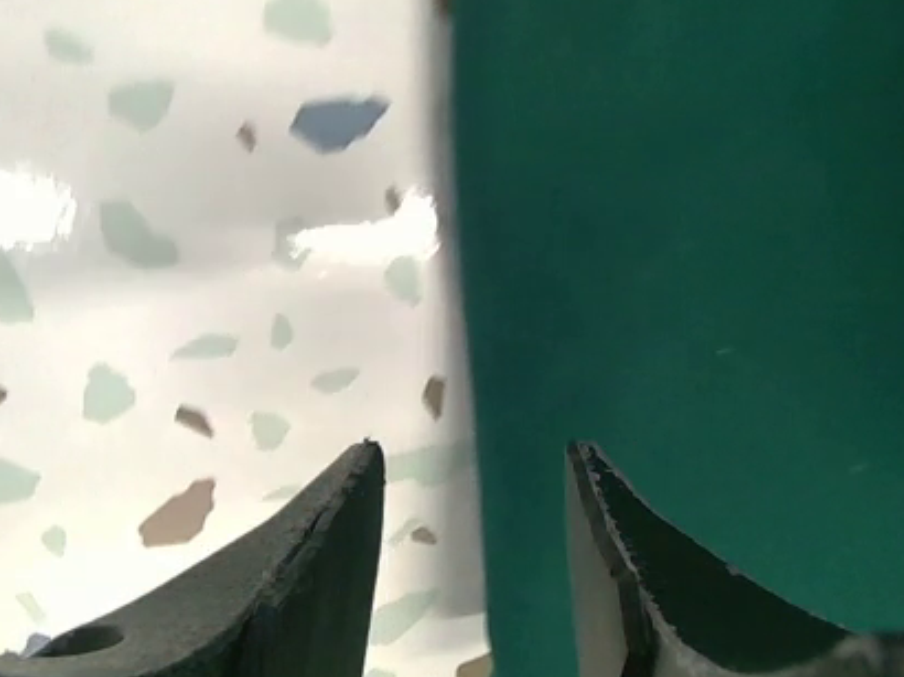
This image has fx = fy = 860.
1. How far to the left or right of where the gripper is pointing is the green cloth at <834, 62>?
Probably 3.2 in to the right.
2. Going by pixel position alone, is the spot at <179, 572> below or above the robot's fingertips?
In the 2D image, the spot at <179, 572> is below the robot's fingertips.
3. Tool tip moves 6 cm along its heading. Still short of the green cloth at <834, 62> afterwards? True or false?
True.
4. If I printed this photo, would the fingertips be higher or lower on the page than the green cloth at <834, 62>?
The fingertips are lower in the photo.
